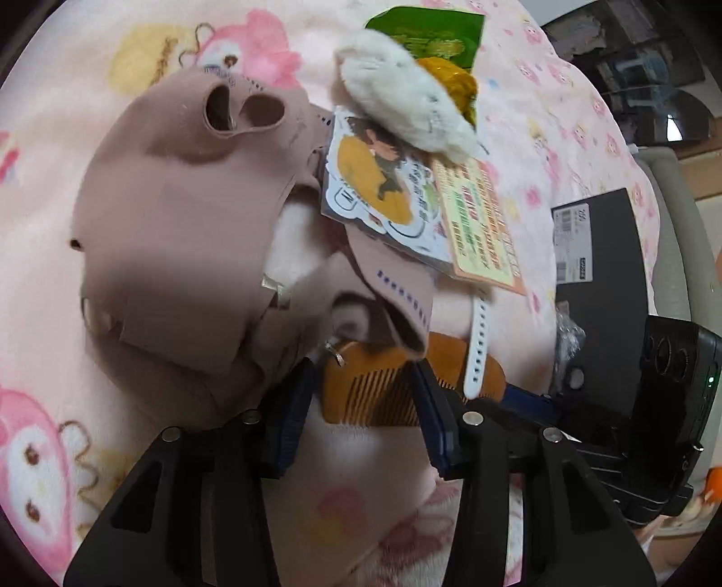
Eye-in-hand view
**Question:** Camera-to-surface at (305,477) range? Answer in meters.
**Answer:** ~0.089 m

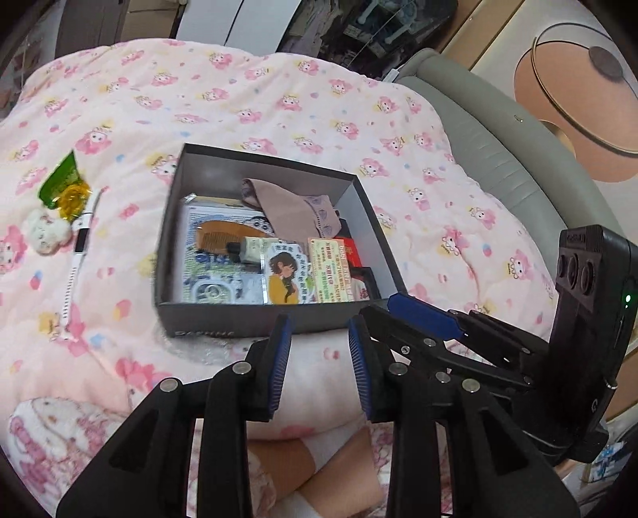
**Question:** Camera-to-surface at (214,244) range? Answer in meters.
**Answer:** ~0.292 m

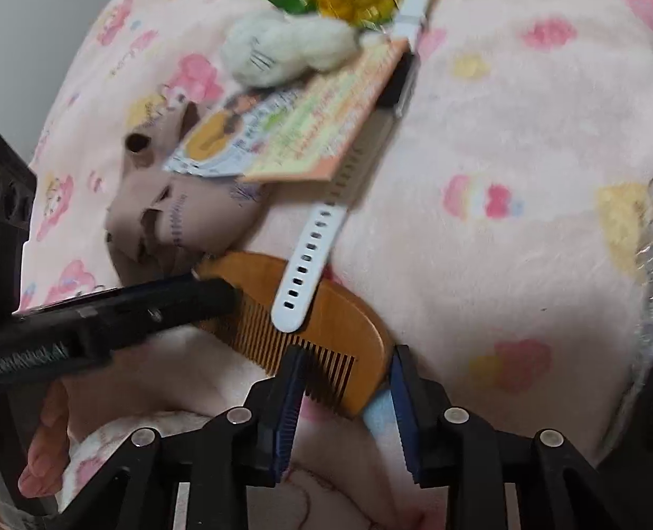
**Question:** Camera-to-surface at (419,493) range? Answer in meters.
**Answer:** ~0.094 m

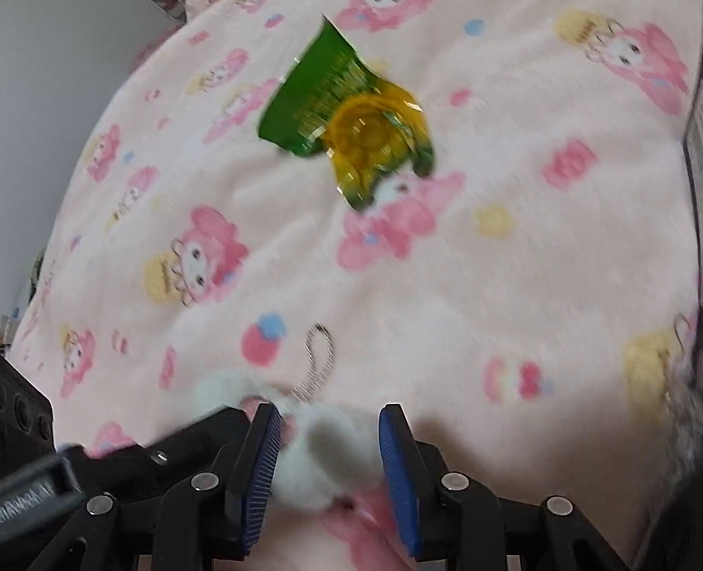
**Question:** Camera-to-surface at (338,134) range? Answer in meters.
**Answer:** ~0.213 m

